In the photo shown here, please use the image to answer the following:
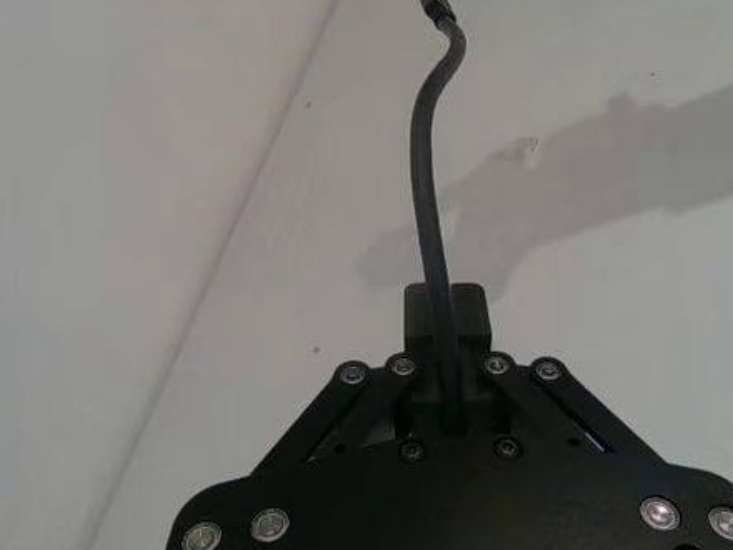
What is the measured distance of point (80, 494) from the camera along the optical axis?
0.518 meters

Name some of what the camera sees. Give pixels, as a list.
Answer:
- cable (423, 174)

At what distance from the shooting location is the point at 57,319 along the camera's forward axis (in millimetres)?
526

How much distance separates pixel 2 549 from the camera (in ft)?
1.553

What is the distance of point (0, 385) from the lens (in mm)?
488

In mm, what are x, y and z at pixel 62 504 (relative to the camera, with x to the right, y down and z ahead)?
(-224, 169, 508)

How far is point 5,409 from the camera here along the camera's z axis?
0.488m

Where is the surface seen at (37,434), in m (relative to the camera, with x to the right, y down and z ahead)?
(-0.240, 0.116, 0.502)

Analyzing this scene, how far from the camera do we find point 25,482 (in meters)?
0.490

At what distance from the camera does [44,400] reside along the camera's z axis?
1.672ft

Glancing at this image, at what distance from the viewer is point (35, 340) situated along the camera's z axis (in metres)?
0.512

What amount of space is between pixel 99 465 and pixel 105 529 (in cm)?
4.8
